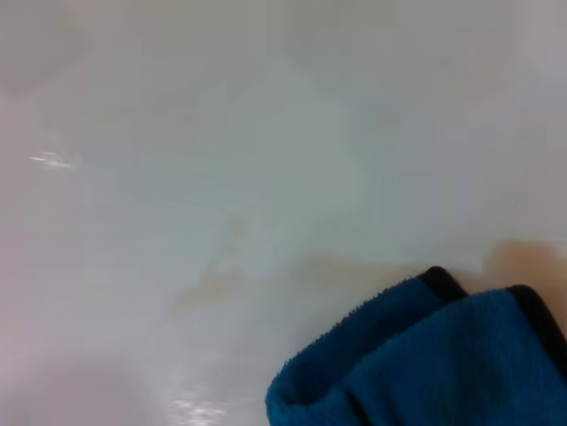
1. Tell me whether the spot at pixel column 52, row 74 is closer to the camera than the spot at pixel column 187, row 310. Reply YES or NO.
NO
2. Tell me whether the spot at pixel column 548, row 104 is closer to the camera than the spot at pixel column 137, row 27. Reply YES or NO.
YES
3. What's the depth to the spot at pixel column 409, row 55?
0.219 metres
4. how far away is the spot at pixel column 137, row 27 from the spot at pixel column 347, row 165
0.114 metres
5. Along the viewing direction, how far away is the spot at pixel column 198, row 234?
0.209 metres
6. what is distance between the spot at pixel column 198, row 234 and the spot at pixel column 548, row 104
0.144 metres
